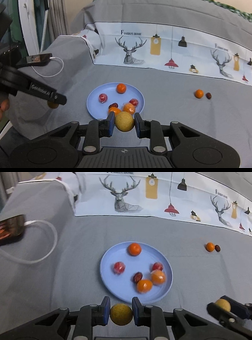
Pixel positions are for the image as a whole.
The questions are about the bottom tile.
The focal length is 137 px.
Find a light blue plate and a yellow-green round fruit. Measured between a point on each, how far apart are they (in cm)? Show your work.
Light blue plate: pixel (107, 261), depth: about 36.9 cm
Yellow-green round fruit: pixel (121, 314), depth: about 12.3 cm
Difference in the image plane: about 7.0 cm
Depth difference = 36.9 - 12.3 = 24.6 cm
Total distance = sqrt(difference in the image plane^2 + depth difference^2) = sqrt(7.0^2 + 24.6^2) = 25.6 cm
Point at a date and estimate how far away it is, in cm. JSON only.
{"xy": [217, 248], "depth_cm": 46.9}
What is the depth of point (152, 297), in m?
0.327
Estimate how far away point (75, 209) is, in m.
0.492
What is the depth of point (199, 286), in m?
0.365
